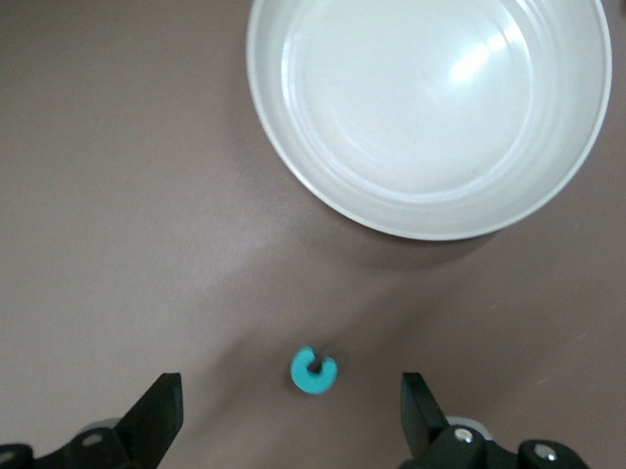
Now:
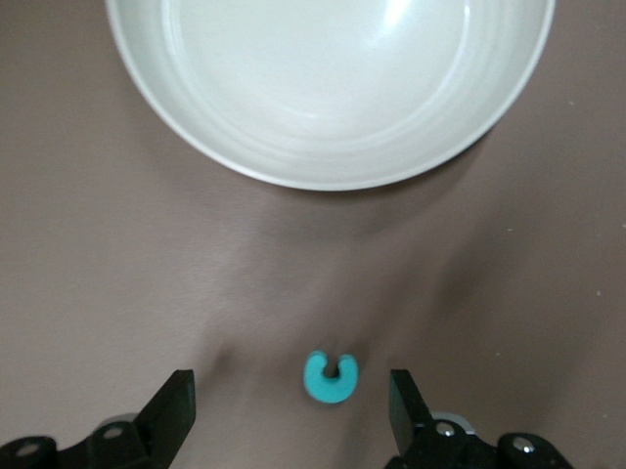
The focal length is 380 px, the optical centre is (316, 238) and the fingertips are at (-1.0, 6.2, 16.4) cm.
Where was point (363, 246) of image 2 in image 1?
[374, 277]
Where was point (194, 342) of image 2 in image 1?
[212, 308]
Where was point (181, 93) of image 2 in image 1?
[279, 102]
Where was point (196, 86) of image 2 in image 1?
[291, 100]
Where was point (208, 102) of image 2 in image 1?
[296, 116]
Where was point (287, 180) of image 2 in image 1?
[335, 203]
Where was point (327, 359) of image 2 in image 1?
[314, 356]
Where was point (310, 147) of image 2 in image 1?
[363, 183]
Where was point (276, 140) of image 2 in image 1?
[338, 167]
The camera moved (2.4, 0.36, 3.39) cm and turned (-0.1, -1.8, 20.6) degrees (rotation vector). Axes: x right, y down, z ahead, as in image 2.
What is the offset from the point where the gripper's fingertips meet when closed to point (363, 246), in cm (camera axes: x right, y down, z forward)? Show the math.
Match in image 1: (374, 277)
Lens distortion: small
Corrected for the turn = (374, 277) rotated by (0.1, 1.8, -20.6) degrees = (396, 251)
Parallax in x = 396 - 363 = 33 px
Pixels from centre = 396 - 316 = 80 px
Depth = (focal length · move right - pixels from centre · move ahead) / parallax = (380 · 2.4 - 80 · 3.39) / 33 = (912 - 271.2) / 33 = 640.8 / 33 = 19.4 cm
Right of the camera = (x - centre x) · depth / focal length = (363 - 316) · 19.4 / 380 = 2.4 cm
Down from the camera = (y - centre y) · depth / focal length = (246 - 238) · 19.4 / 380 = 0.4 cm
From the fingertips = (right, down, depth) - fingertips = (2.4, 0.4, 19.4) - (-1.0, 6.2, 16.4) = (3.4, -5.8, 3.0) cm
Between the fingers? no
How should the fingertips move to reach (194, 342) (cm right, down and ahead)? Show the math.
Match in image 1: (212, 308)
Lens distortion: small
Corrected for the turn = (212, 308) rotated by (0.1, 1.8, -20.6) degrees = (255, 337)
Parallax in x = 255 - 194 = 61 px
Pixels from centre = 255 - 316 = -61 px
Depth = (focal length · move right - pixels from centre · move ahead) / parallax = (380 · 2.4 - (-61) · 3.39) / 61 = (912 - (-206.79)) / 61 = 1118.79 / 61 = 18.3 cm
Right of the camera = (x - centre x) · depth / focal length = (194 - 316) · 18.3 / 380 = -5.9 cm
Down from the camera = (y - centre y) · depth / focal length = (342 - 238) · 18.3 / 380 = 5.0 cm
From the fingertips = (right, down, depth) - fingertips = (-5.9, 5.0, 18.3) - (-1.0, 6.2, 16.4) = (-4.9, -1.2, 1.9) cm
Between the fingers? no
